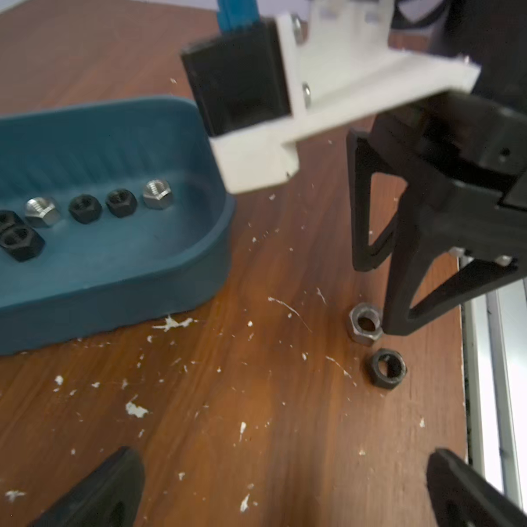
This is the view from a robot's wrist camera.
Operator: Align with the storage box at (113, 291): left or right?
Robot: left
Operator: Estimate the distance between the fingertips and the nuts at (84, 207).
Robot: roughly 25.7 centimeters
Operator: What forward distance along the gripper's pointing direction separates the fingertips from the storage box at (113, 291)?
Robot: roughly 8.1 centimeters
